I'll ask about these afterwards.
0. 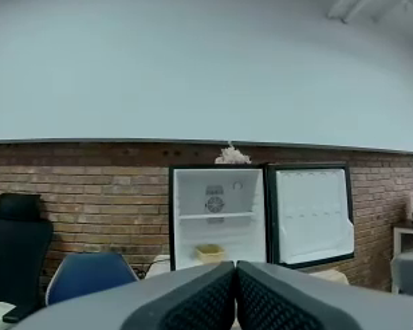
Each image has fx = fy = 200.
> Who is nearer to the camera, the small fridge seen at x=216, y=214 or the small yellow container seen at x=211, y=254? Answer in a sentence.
Depth-wise, of the small fridge seen at x=216, y=214 and the small yellow container seen at x=211, y=254, the nearer is the small yellow container.
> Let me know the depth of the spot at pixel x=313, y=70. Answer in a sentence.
The depth at the spot at pixel x=313, y=70 is 1401 mm.
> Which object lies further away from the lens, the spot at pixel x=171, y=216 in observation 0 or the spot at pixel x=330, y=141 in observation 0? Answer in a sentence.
Between the spot at pixel x=171, y=216 in observation 0 and the spot at pixel x=330, y=141 in observation 0, the one lying at greater depth is the spot at pixel x=330, y=141 in observation 0.
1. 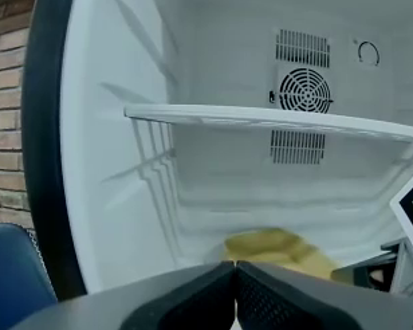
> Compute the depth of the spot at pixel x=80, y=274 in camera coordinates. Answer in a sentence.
Seen from the camera, the spot at pixel x=80, y=274 lies at a depth of 77 mm.
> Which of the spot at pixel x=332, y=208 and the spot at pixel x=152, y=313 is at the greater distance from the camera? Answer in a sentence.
Between the spot at pixel x=332, y=208 and the spot at pixel x=152, y=313, the object deeper in the scene is the spot at pixel x=332, y=208.
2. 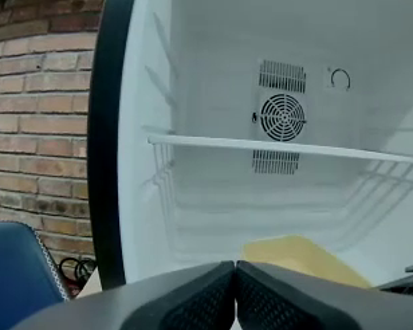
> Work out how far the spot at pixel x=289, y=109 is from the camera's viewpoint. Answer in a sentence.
The photo places the spot at pixel x=289, y=109 at a depth of 327 mm.
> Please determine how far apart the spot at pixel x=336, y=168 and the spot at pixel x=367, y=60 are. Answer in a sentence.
The vector from the spot at pixel x=336, y=168 to the spot at pixel x=367, y=60 has a length of 226 mm.
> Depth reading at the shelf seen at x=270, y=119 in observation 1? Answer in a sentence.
The shelf seen at x=270, y=119 in observation 1 is at a depth of 106 mm.
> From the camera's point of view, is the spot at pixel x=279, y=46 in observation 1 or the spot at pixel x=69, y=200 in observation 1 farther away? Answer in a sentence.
Comparing how far the spot at pixel x=69, y=200 in observation 1 and the spot at pixel x=279, y=46 in observation 1 are from the camera, the farther is the spot at pixel x=279, y=46 in observation 1.
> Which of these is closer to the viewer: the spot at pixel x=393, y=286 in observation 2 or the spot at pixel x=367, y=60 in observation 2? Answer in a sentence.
When the spot at pixel x=393, y=286 in observation 2 and the spot at pixel x=367, y=60 in observation 2 are compared by distance to the camera, the closer is the spot at pixel x=393, y=286 in observation 2.
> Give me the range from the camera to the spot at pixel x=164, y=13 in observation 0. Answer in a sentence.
Measured from the camera, the spot at pixel x=164, y=13 in observation 0 is 1330 mm away.
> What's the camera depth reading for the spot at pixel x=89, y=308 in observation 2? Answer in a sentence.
The photo places the spot at pixel x=89, y=308 in observation 2 at a depth of 61 mm.
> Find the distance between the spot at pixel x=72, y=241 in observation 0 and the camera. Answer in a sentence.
The estimated depth of the spot at pixel x=72, y=241 in observation 0 from the camera is 1158 mm.
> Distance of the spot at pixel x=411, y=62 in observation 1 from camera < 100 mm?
nope
